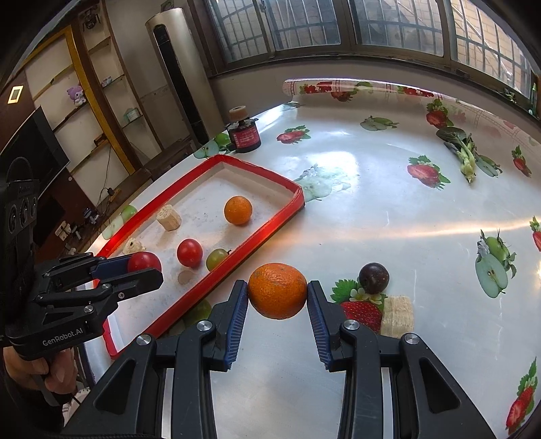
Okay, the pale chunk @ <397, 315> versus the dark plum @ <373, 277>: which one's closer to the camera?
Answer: pale chunk
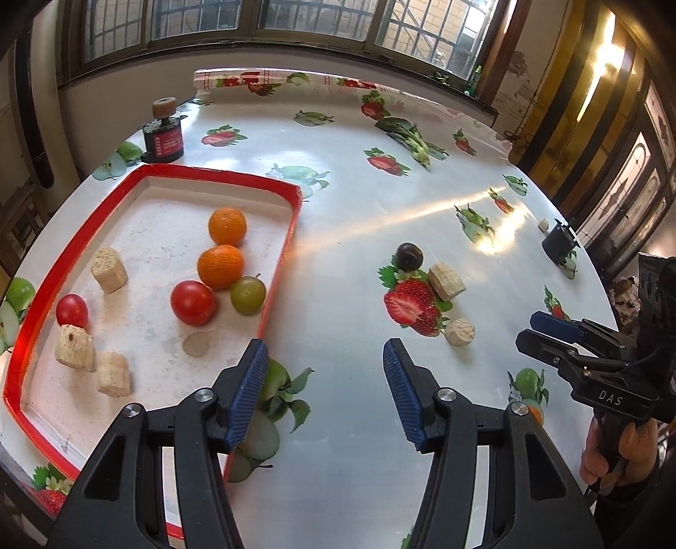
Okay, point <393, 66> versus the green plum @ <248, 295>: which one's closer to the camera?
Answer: green plum @ <248, 295>
